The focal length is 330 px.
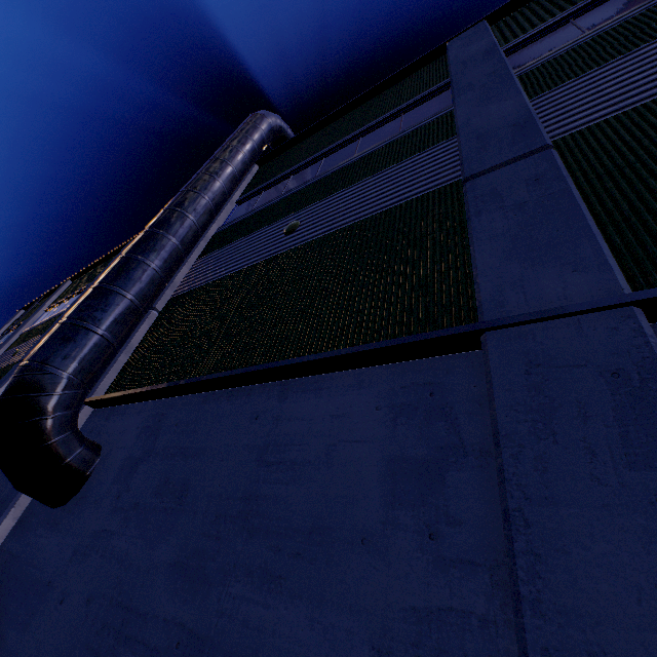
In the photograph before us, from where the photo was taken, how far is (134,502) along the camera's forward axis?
13.0ft

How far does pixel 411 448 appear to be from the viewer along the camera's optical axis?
2592mm

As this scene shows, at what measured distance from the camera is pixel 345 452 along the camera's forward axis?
2.88 m

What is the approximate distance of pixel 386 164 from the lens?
6.34m

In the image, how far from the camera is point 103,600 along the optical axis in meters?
3.26

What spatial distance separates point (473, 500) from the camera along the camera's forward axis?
84.7 inches

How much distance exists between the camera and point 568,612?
1505mm

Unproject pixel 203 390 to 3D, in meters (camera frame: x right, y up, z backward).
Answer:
(-1.76, -0.88, -4.65)

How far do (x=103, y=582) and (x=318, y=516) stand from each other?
8.66ft

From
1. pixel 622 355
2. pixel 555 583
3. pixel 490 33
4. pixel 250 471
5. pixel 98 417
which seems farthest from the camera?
pixel 490 33

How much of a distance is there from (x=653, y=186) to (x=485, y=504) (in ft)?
10.4

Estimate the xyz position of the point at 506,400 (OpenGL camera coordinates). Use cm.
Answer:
(121, -49, -223)

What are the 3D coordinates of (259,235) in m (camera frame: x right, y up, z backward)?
(-1.61, 2.16, -7.63)

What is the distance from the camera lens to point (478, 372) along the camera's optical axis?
2.69m

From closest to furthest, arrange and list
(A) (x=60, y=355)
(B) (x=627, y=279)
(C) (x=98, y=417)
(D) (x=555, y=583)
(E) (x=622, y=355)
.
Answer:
(D) (x=555, y=583) < (E) (x=622, y=355) < (B) (x=627, y=279) < (A) (x=60, y=355) < (C) (x=98, y=417)

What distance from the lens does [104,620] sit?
10.2ft

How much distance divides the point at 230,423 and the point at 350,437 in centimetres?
171

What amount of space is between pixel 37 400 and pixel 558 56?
31.4 ft

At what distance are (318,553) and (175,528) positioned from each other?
1785mm

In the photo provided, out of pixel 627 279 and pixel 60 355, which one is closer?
pixel 627 279

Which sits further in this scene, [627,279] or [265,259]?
[265,259]

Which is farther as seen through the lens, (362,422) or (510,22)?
(510,22)

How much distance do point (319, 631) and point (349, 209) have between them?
562 centimetres
